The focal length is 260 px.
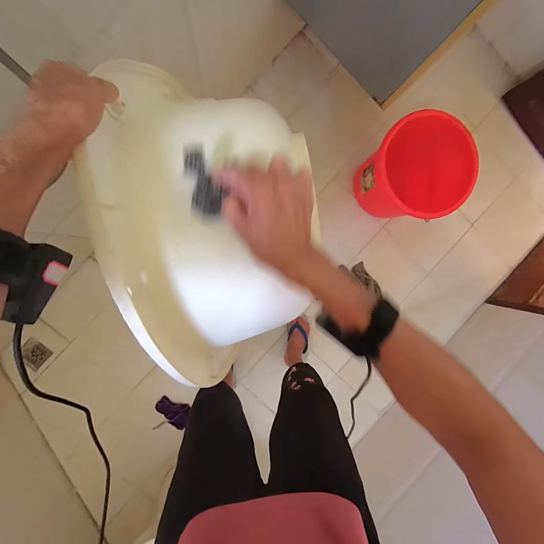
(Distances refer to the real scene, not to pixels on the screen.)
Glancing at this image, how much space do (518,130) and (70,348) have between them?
6.702ft

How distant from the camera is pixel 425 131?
883 millimetres

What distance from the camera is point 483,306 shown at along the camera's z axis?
43.94 inches

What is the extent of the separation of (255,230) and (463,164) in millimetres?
916

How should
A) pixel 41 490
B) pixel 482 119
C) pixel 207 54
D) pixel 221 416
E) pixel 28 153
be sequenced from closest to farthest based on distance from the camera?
1. pixel 28 153
2. pixel 221 416
3. pixel 207 54
4. pixel 41 490
5. pixel 482 119

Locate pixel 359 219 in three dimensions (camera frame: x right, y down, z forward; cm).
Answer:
(37.1, -22.4, 110.8)

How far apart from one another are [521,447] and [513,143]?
1410 mm

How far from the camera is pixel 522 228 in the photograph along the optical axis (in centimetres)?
120.1

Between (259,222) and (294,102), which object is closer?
(259,222)

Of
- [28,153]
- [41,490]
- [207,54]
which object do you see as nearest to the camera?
[28,153]

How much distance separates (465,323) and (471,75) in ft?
3.31

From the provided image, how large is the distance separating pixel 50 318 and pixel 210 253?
3.365 feet

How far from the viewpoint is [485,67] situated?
1.04 metres

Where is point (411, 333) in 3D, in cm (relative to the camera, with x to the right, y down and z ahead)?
(12.7, 5.6, 23.8)

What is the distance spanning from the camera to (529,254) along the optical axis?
1228 mm

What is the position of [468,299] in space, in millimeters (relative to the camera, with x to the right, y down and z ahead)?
(864, 121, 1150)

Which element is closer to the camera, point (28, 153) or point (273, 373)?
point (28, 153)

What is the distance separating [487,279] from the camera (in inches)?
45.53

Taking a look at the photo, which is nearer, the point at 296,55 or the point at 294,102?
the point at 296,55

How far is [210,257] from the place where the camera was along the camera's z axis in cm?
32.7

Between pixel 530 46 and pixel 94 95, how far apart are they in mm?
1529

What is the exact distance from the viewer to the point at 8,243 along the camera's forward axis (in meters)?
0.18

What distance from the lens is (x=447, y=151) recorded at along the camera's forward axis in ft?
2.84
